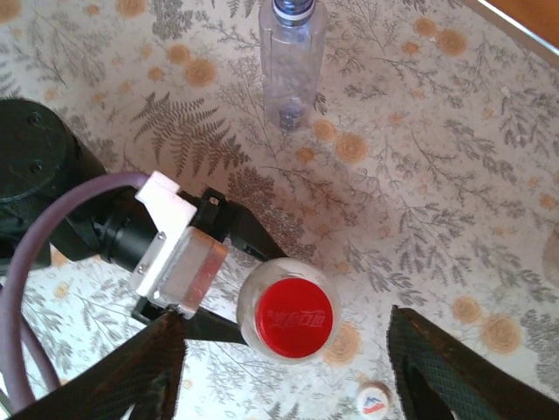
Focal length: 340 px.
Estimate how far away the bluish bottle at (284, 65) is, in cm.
31.1
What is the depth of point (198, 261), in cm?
17.1
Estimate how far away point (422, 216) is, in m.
0.389
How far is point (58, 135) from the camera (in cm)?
17.6
